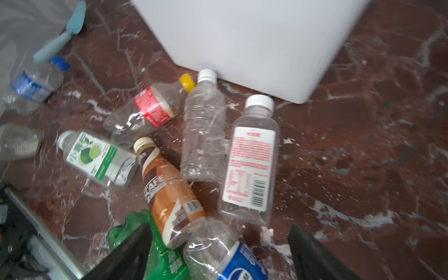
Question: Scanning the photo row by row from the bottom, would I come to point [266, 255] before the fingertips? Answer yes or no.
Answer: yes

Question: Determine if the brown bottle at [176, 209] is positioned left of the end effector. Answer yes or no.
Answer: yes

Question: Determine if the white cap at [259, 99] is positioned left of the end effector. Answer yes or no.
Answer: no

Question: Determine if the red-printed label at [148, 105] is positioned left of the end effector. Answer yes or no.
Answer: yes

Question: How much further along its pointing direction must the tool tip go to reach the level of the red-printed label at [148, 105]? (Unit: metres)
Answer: 0.181 metres

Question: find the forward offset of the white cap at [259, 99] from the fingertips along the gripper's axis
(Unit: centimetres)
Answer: 15.9 centimetres

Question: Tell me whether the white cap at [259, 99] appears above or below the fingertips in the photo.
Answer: above

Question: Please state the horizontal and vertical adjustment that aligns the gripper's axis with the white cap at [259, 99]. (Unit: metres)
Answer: 0.060 metres to the right, 0.037 metres up

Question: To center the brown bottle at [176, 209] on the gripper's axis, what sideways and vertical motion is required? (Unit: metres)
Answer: 0.047 metres to the left, 0.064 metres down

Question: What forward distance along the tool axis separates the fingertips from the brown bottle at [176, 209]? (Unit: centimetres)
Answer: 7.2 centimetres

